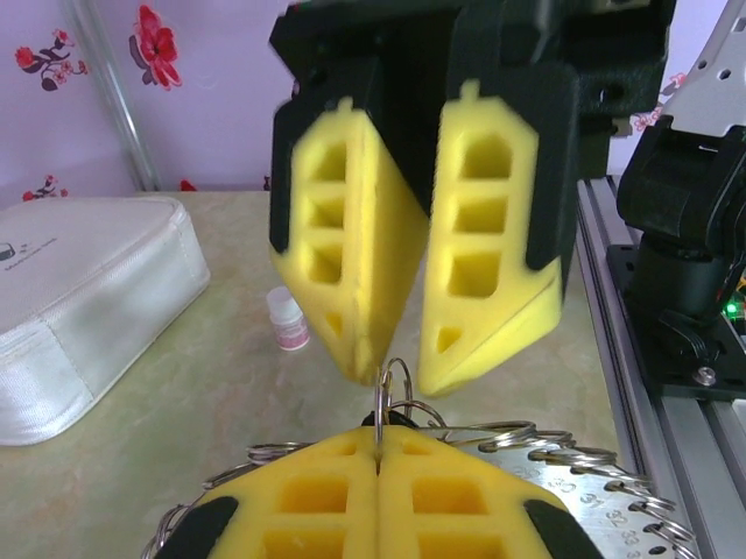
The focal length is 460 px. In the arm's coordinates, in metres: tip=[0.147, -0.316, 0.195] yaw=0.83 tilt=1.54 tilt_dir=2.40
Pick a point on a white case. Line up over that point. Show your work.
White case: pixel (99, 273)
Going straight down, the gripper lands: below the image
Gap right in the image ≈ -0.241 m
Gap up in the image ≈ 0.251 m
Image right, in the arm's axes = (cos(yaw), sin(yaw)) = (cos(0.83), sin(0.83)) = (0.675, 0.738)
Image up, in the arm's axes = (-sin(yaw), cos(yaw)) = (-0.738, 0.675)
Move = gap right × image right + gap up × image up = -0.241 × (0.675, 0.738) + 0.251 × (-0.738, 0.675) = (-0.348, -0.008) m
New position = tip + move = (0.147, -0.316) + (-0.348, -0.008) = (-0.201, -0.324) m
Distance to move = √((-0.348)² + (-0.008)²) = 0.348 m
Lined up already (within 0.02 m)? 0.348 ≥ 0.02, so no
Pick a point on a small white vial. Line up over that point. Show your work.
Small white vial: pixel (286, 315)
Going straight down, the gripper lands: below the image
Gap right in the image ≈ -0.094 m
Gap up in the image ≈ 0.242 m
Image right, in the arm's axes = (cos(yaw), sin(yaw)) = (cos(0.83), sin(0.83)) = (0.675, 0.738)
Image up, in the arm's axes = (-sin(yaw), cos(yaw)) = (-0.738, 0.675)
Move = gap right × image right + gap up × image up = -0.094 × (0.675, 0.738) + 0.242 × (-0.738, 0.675) = (-0.242, 0.094) m
New position = tip + move = (0.147, -0.316) + (-0.242, 0.094) = (-0.095, -0.222) m
Distance to move = √((-0.242)² + 0.094²) = 0.260 m
Lined up already (within 0.02 m)? 0.260 ≥ 0.02, so no
